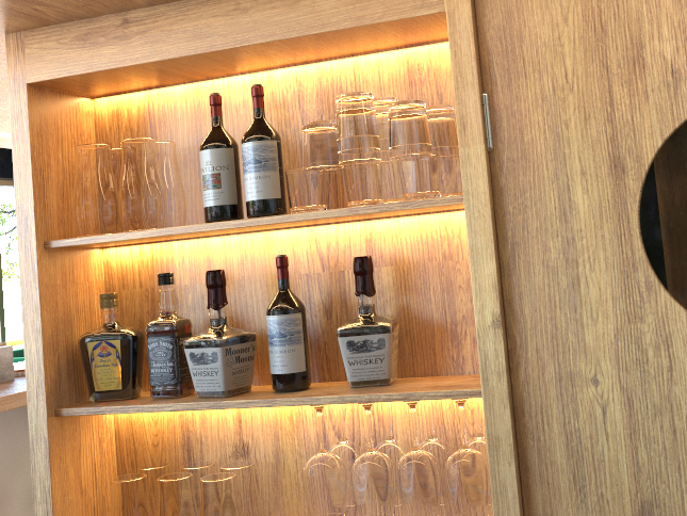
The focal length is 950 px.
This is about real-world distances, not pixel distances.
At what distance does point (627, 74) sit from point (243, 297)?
1046mm

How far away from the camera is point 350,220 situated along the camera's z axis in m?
2.15

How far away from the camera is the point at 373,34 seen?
6.50ft

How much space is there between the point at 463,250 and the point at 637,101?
20.9 inches

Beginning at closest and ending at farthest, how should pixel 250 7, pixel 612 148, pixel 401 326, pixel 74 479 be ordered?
pixel 612 148, pixel 250 7, pixel 401 326, pixel 74 479

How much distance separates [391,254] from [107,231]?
0.65 meters

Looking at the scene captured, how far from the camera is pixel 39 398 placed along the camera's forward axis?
7.26 ft

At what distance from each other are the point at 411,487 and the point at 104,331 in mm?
813

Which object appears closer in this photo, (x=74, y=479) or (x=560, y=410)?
(x=560, y=410)

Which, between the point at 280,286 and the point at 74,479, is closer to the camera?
the point at 280,286

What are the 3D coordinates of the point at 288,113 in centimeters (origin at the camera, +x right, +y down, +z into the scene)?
(-13, -34, 223)

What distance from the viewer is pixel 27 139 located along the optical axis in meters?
2.21

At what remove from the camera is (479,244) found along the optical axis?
5.97ft

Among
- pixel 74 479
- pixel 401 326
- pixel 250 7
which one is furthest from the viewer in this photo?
pixel 74 479

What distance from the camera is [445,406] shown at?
2.10m

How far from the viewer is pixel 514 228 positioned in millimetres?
1817

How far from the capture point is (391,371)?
2.03m

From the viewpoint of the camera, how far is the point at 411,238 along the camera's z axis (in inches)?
83.5

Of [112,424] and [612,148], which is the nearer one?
[612,148]

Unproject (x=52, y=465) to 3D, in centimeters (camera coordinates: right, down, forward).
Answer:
(-65, 46, 221)

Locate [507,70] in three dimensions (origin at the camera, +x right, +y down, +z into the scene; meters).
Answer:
(0.32, -0.37, 1.81)

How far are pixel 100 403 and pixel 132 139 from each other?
61 cm

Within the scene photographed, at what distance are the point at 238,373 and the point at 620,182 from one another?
0.93 m
